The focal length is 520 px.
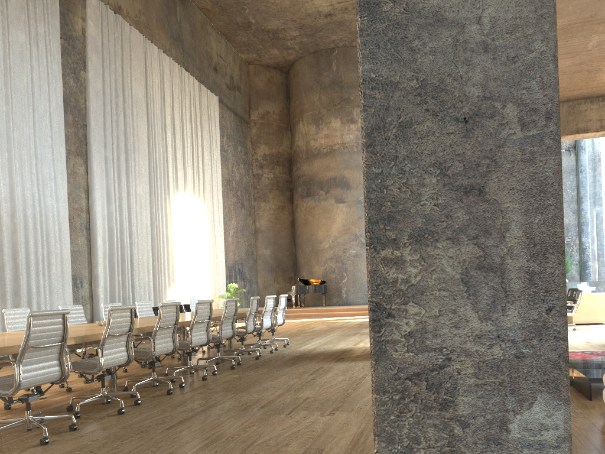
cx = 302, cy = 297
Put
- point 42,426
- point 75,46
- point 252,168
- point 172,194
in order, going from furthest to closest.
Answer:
point 252,168
point 172,194
point 75,46
point 42,426

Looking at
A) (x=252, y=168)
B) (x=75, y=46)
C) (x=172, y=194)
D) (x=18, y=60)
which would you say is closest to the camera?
(x=18, y=60)

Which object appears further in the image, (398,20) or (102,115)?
(102,115)

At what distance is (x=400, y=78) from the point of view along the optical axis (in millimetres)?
1242

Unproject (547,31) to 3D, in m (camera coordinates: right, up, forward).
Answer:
(0.54, 0.59, 1.16)

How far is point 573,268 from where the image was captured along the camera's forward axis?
43.7 feet

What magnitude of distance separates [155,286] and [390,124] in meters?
14.6

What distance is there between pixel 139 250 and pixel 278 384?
31.7 ft

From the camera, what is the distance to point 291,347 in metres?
10.0

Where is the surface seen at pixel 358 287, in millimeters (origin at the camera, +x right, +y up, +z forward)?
(2462, 447, 22659)

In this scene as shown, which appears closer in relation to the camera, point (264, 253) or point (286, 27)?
point (286, 27)

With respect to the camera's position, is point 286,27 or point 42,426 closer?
point 42,426

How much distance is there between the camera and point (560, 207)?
116cm

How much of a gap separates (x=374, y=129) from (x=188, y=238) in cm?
1654

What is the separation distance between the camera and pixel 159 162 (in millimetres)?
15682

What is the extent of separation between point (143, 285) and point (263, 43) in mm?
12996

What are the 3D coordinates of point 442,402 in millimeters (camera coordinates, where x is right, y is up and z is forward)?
(333, -250, 1236)

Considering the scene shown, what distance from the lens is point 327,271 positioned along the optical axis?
2296 centimetres

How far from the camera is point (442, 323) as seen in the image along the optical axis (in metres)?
1.23

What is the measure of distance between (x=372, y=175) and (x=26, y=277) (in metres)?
10.9

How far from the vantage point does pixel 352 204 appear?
22.6 meters

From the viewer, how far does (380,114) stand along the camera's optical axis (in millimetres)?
1257

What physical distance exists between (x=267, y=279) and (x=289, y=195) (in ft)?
13.9
